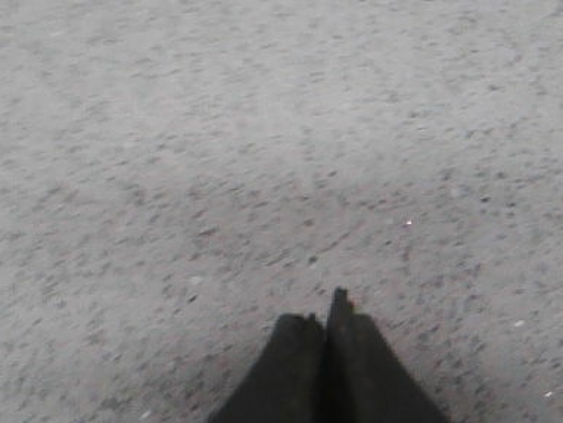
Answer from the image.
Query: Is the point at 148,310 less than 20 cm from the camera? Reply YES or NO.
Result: NO
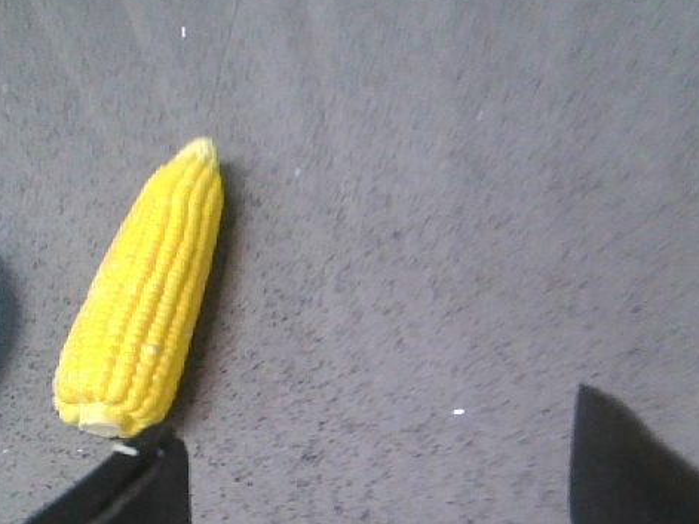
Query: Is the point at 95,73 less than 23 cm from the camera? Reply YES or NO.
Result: NO
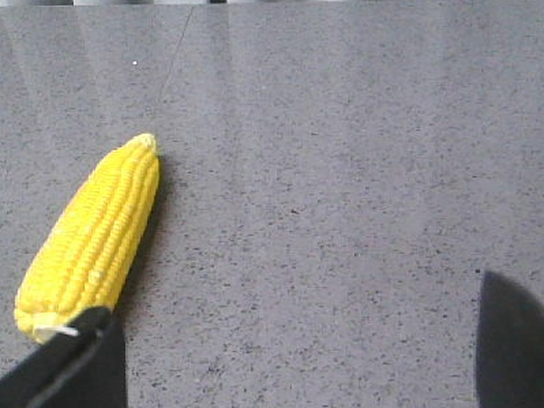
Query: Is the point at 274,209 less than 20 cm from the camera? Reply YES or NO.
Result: NO
